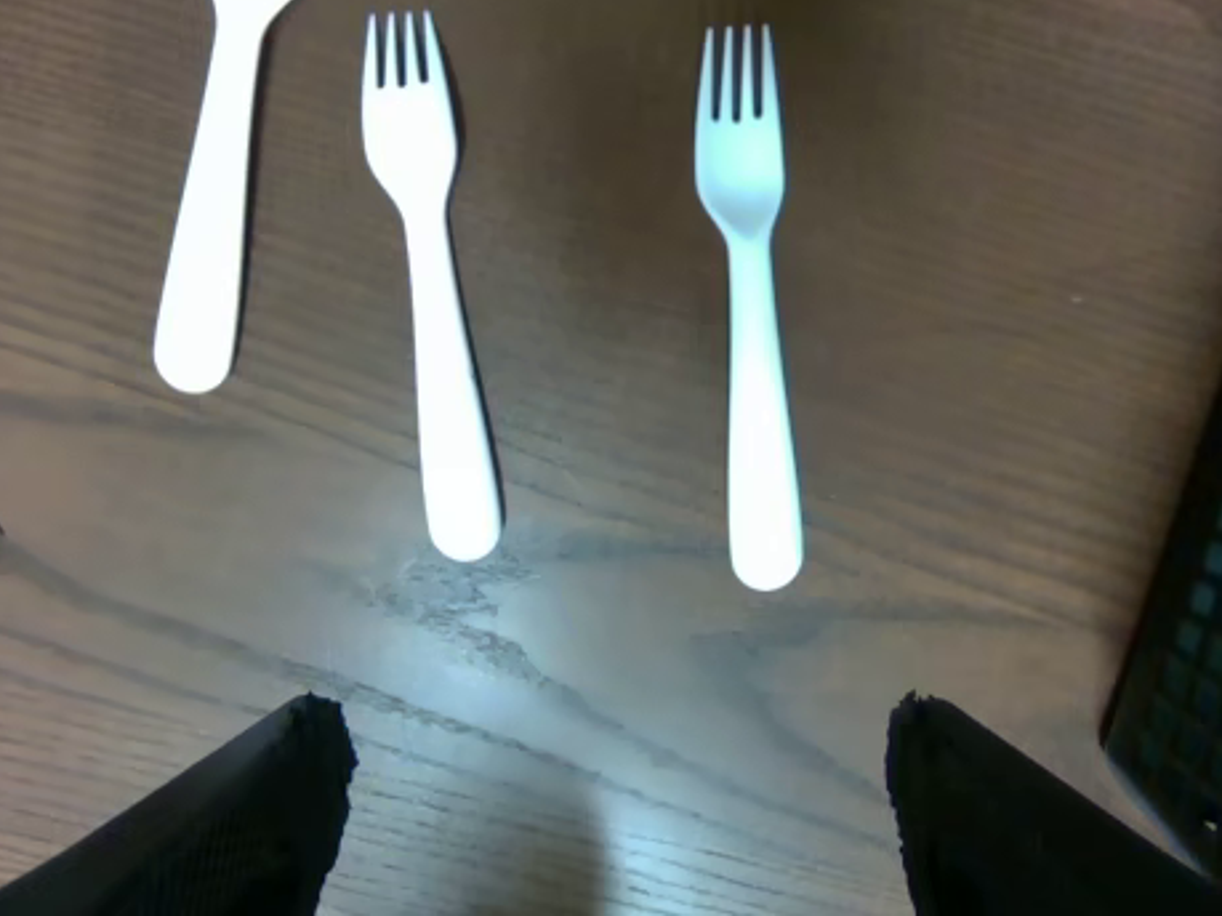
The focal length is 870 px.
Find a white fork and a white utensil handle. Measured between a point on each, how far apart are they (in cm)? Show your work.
White fork: at (738, 139), depth: about 24.6 cm
White utensil handle: at (768, 539), depth: about 26.4 cm
Gap across the image: about 11.6 cm
Depth gap = 26.4 - 24.6 = 1.8 cm
Straight-line distance = sqrt(gap across the image^2 + depth gap^2) = sqrt(11.6^2 + 1.8^2) = 11.7 cm
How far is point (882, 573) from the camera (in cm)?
26.8
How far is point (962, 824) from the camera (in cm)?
7.7
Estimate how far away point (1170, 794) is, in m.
0.238
